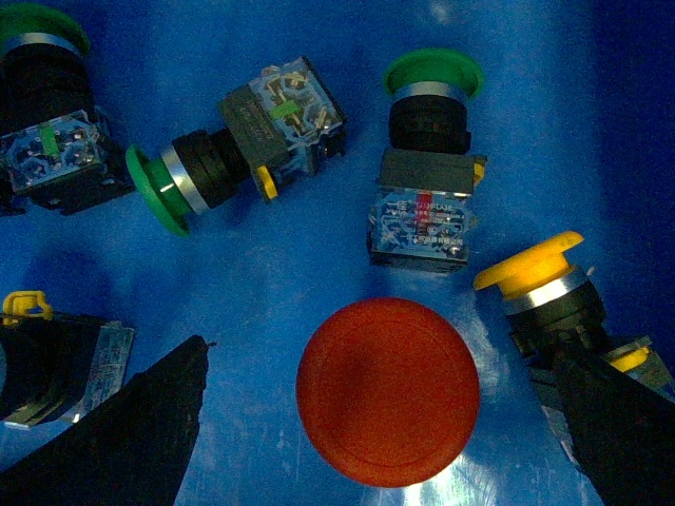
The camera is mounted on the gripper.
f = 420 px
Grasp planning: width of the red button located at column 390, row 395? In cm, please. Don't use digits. four centimetres
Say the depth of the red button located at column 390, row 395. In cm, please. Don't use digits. nine centimetres
